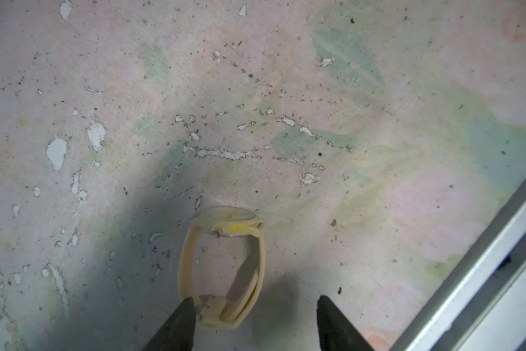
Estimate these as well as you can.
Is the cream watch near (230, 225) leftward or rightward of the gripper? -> left
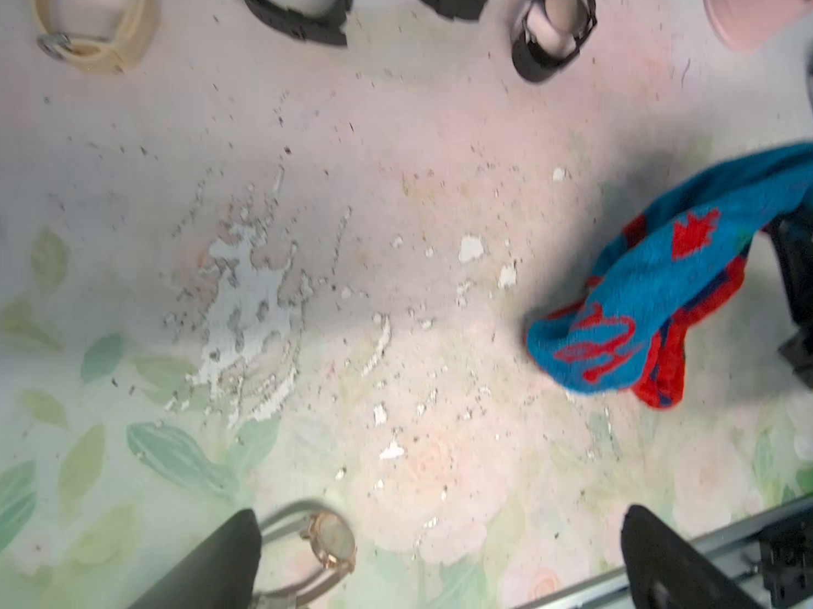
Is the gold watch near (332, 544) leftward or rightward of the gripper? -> left
